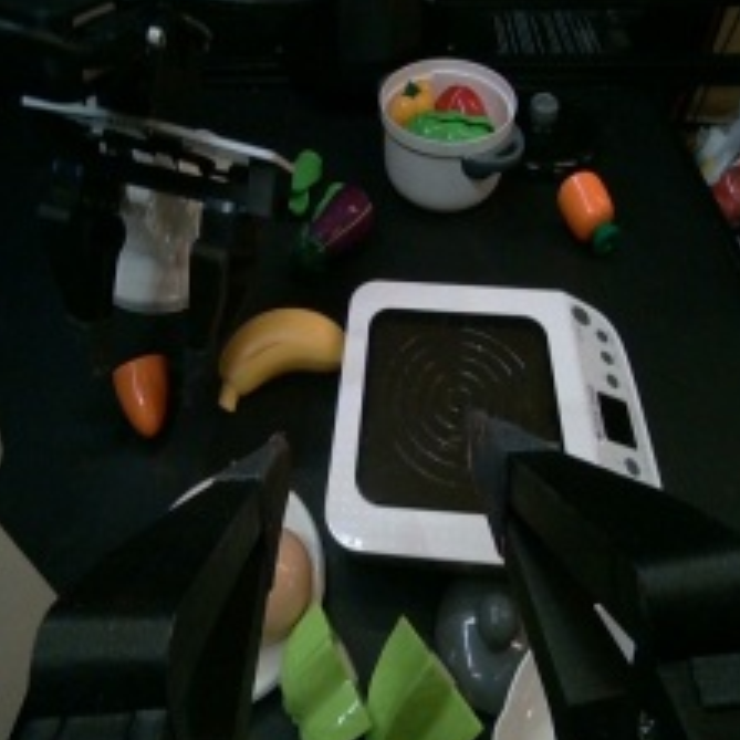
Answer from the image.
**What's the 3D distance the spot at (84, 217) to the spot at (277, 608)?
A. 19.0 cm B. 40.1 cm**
A. 19.0 cm

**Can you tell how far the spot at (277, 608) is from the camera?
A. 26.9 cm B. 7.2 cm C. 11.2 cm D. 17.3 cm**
A. 26.9 cm

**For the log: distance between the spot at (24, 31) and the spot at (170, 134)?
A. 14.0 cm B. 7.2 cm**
B. 7.2 cm

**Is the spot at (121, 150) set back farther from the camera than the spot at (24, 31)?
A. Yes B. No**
A. Yes

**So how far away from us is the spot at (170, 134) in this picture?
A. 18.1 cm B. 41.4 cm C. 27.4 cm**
C. 27.4 cm

